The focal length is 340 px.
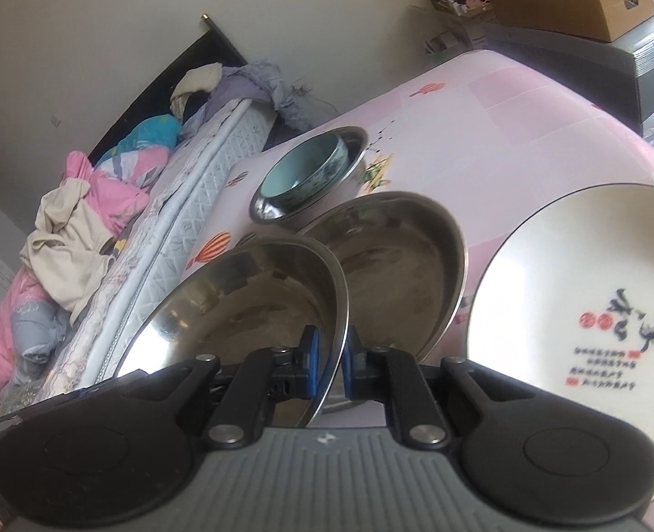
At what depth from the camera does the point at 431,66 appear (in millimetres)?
1554

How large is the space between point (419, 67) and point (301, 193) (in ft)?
5.45

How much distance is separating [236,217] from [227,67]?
4.859ft

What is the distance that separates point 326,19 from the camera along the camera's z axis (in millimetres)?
1440

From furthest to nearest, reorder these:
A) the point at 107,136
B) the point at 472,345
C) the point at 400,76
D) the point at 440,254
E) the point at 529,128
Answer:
the point at 107,136
the point at 400,76
the point at 529,128
the point at 440,254
the point at 472,345

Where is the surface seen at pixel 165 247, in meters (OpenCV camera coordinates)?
(-0.420, -0.046, 0.820)

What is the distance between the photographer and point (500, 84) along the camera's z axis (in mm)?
365

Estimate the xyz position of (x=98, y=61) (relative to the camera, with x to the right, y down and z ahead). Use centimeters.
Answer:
(-148.4, -130.1, 154.1)

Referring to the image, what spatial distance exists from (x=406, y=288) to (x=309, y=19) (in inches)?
69.37

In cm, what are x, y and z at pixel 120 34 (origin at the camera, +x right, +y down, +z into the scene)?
(-125.8, -139.0, 143.7)

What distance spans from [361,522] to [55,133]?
2.99m

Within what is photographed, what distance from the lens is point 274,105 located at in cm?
145.0

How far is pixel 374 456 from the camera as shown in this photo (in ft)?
0.17

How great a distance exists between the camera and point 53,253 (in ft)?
2.63

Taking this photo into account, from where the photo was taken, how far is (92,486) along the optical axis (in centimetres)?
3.5

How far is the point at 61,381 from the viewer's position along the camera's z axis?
18.16 inches

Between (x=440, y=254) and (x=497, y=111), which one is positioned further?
(x=497, y=111)

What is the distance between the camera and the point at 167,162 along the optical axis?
4.459ft

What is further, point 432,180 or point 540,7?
point 540,7

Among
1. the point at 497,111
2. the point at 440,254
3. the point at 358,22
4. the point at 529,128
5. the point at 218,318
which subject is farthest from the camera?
the point at 358,22

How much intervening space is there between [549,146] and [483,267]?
14.7 cm

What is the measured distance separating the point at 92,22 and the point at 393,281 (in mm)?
2422
